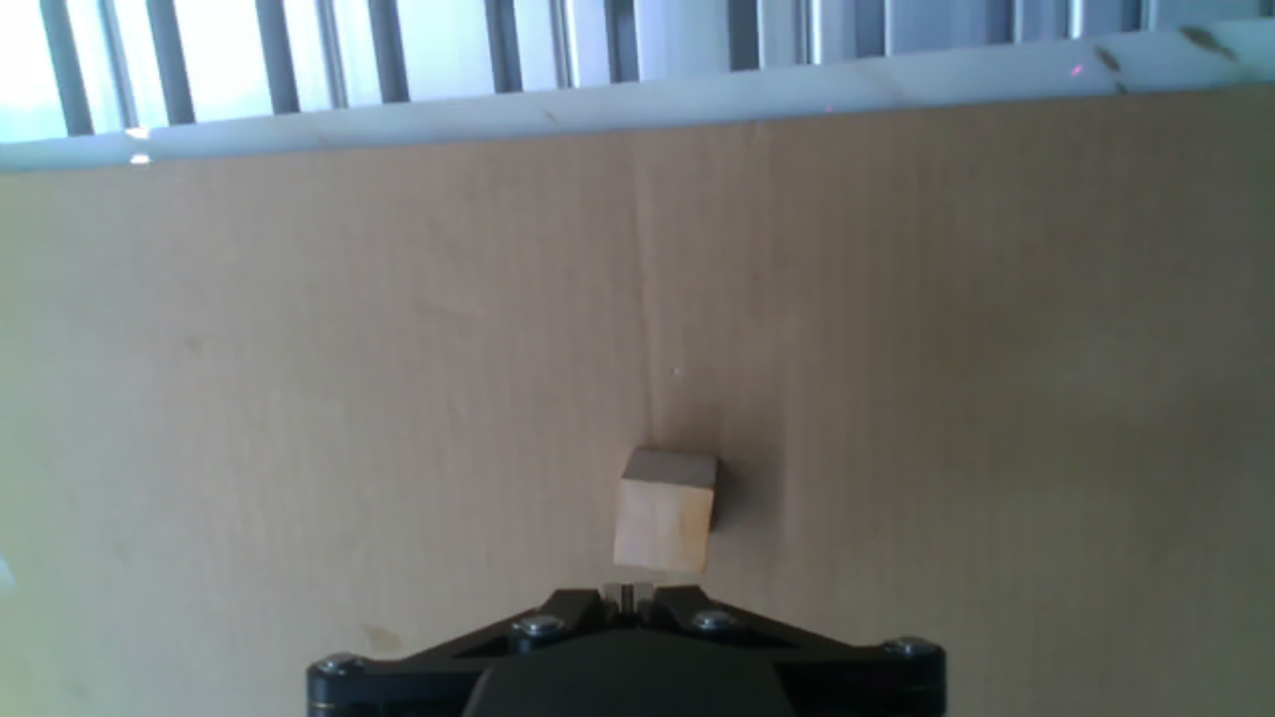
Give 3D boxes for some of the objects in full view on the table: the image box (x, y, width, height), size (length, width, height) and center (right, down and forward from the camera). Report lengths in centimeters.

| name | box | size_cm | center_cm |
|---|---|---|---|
| wooden block | [614, 448, 105, 124] | [3.3, 3.0, 2.8] | [1.0, 4.8, 29.9] |

